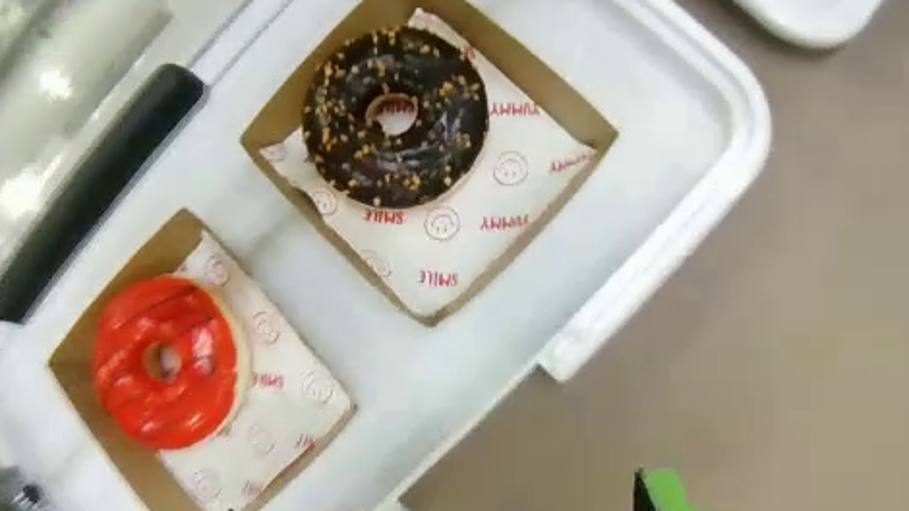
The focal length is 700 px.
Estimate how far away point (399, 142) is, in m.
0.331
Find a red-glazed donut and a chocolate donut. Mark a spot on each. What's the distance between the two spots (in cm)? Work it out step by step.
Red-glazed donut: pixel (169, 355), depth ≈ 36.1 cm
Chocolate donut: pixel (391, 171), depth ≈ 33.1 cm
Offset in the image plane ≈ 14.8 cm
Depth offset = 36.1 - 33.1 = 3.0 cm
Distance = √(offset in the image plane² + depth offset²) = √(14.8² + 3.0²) = 15.1 cm
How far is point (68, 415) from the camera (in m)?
0.400
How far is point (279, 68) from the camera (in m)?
0.378
